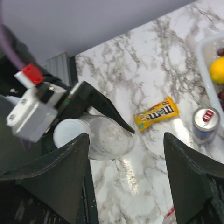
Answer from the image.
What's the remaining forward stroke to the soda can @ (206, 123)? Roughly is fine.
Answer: around 127 mm
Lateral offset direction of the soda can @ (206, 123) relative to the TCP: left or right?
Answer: right
